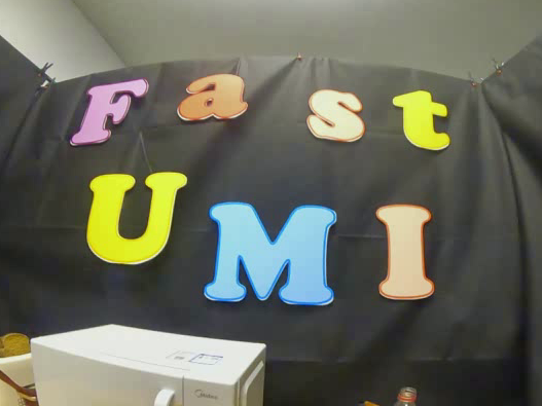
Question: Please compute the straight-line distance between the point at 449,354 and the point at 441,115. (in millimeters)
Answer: Approximately 856 millimeters

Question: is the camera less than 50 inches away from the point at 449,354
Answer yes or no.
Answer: Yes

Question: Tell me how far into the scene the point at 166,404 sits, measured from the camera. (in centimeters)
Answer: Approximately 35.8 centimeters

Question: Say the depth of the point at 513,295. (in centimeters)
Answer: Approximately 70.8 centimeters

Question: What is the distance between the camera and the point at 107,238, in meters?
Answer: Approximately 0.909 meters

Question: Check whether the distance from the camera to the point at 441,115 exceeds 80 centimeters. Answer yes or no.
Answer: Yes

